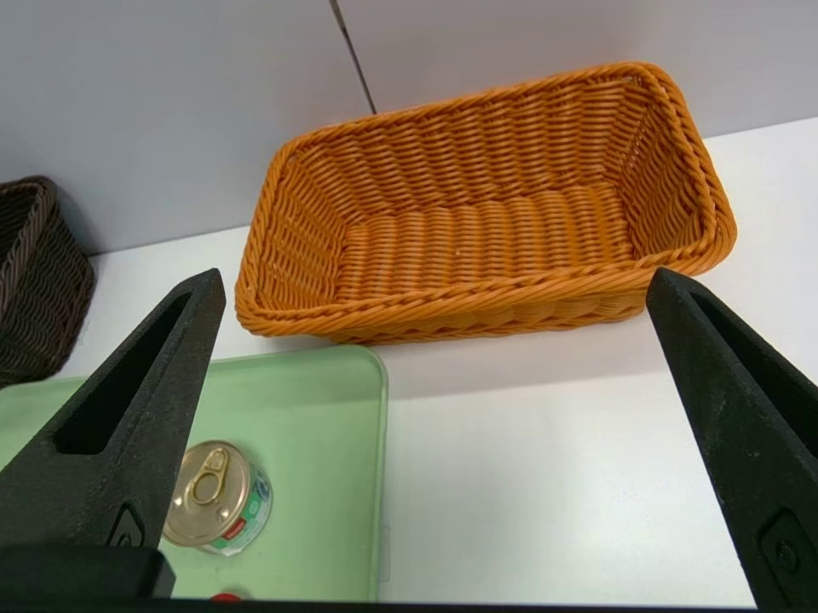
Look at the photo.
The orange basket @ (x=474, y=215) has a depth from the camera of 45.7 centimeters.
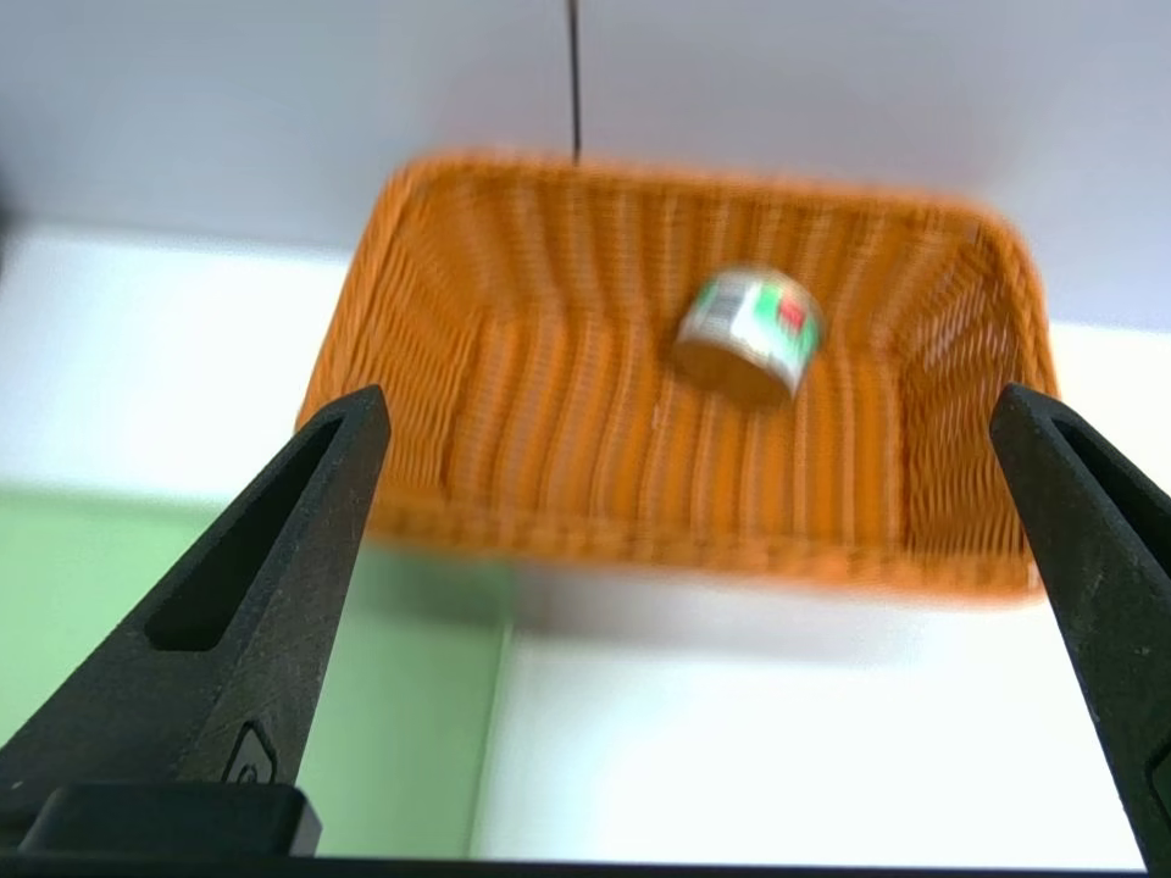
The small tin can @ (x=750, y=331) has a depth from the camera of 35.7 centimeters.
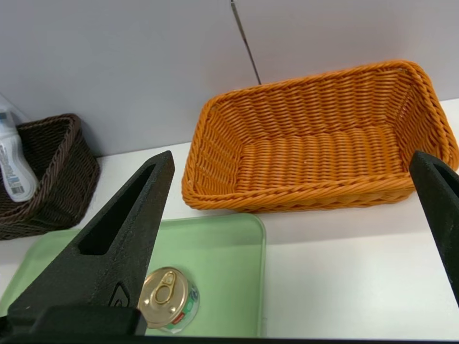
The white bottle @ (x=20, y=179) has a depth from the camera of 51.3 centimeters.
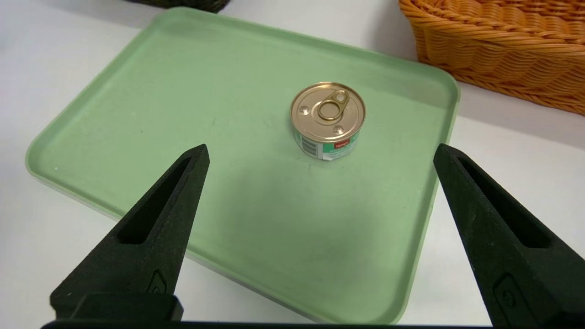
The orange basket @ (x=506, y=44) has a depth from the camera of 23.0 centimeters.
